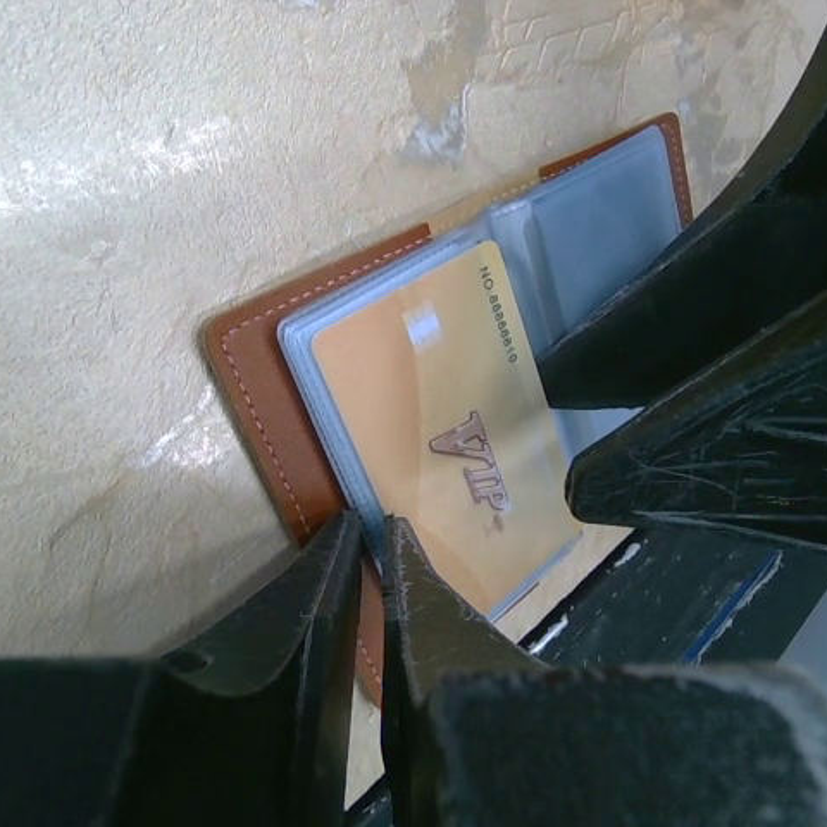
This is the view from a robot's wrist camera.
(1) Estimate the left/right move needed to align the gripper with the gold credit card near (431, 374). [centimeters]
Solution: right by 1.4
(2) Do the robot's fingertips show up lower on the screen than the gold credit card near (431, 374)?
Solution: Yep.
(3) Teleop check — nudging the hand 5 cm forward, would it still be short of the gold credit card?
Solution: Nope.
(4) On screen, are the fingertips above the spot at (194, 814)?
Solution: Yep.
